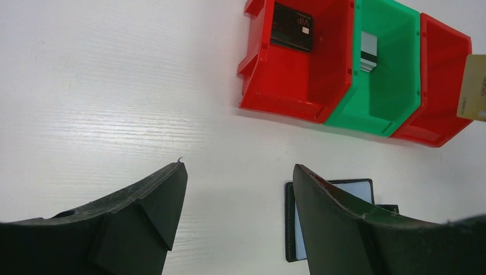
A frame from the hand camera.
Fingertips to the tan card, what's the distance? In cm, please. Tell me briefly.
34.8 centimeters from the fingertips.
